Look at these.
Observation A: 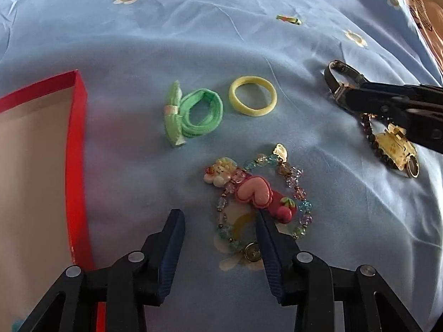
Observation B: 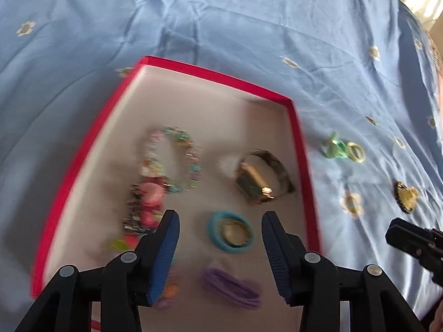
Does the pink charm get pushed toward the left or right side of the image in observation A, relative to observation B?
right
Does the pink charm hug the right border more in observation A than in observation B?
yes
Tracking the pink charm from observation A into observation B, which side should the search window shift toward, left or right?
left
